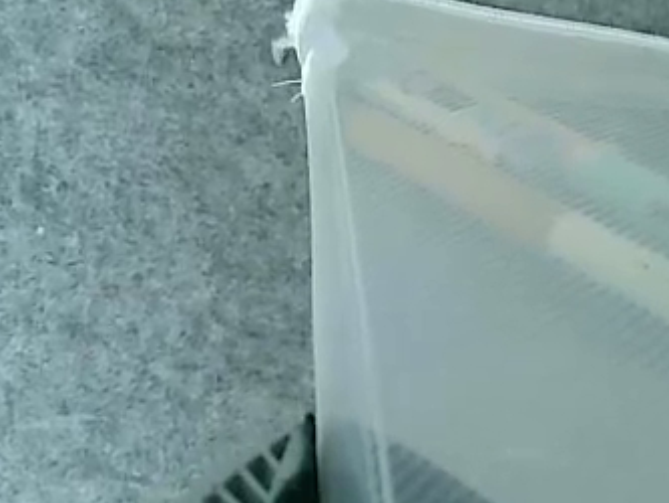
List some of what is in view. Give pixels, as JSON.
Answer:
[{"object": "pouch", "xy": [613, 385]}]

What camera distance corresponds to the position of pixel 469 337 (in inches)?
7.68

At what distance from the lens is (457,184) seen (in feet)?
0.642

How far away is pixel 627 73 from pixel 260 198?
11.0 cm

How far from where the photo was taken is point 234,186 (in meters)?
0.267

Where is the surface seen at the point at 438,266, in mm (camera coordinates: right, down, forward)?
(23, 3, 196)

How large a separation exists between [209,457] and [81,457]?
0.119 feet

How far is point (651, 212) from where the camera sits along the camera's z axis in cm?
19.4

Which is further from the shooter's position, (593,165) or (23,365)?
(23,365)

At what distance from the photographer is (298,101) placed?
0.267m

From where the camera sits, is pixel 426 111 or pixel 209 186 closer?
pixel 426 111

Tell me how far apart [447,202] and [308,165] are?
0.079 metres

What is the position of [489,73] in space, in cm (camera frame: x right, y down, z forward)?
(3.4, -3.8, 19.9)

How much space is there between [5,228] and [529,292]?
152 millimetres

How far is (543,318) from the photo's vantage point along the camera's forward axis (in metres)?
0.194

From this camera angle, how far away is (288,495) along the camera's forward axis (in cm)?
9.3

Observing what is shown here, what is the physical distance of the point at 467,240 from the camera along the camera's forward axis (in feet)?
0.640

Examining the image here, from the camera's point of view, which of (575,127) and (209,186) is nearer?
(575,127)
